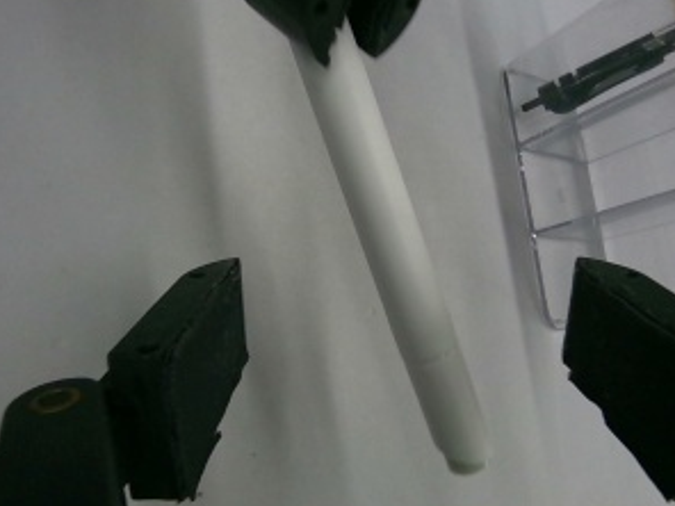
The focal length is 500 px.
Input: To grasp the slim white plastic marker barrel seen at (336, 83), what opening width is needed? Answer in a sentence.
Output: To fit around the slim white plastic marker barrel seen at (336, 83), the fingers should spread 1.2cm.
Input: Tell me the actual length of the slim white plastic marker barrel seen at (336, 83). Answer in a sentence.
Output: A ruler laid along the slim white plastic marker barrel seen at (336, 83) would read about 8.8cm.
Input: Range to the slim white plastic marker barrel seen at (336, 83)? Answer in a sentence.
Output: The estimated depth of the slim white plastic marker barrel seen at (336, 83) from the camera is 9.4cm.
